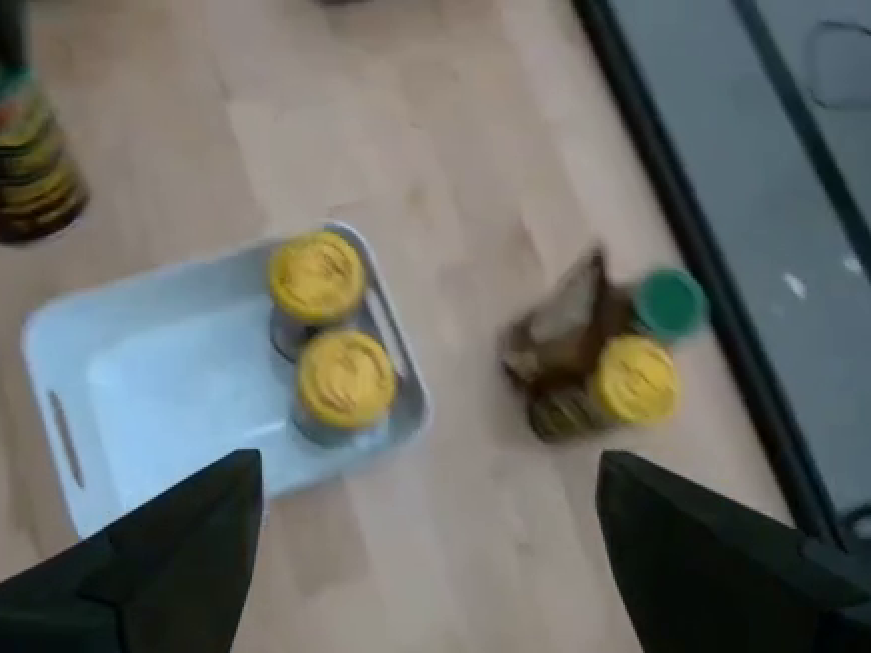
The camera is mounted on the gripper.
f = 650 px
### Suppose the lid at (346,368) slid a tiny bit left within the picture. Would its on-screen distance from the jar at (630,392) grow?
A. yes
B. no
A.

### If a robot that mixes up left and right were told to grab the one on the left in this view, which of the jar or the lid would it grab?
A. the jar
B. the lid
A.

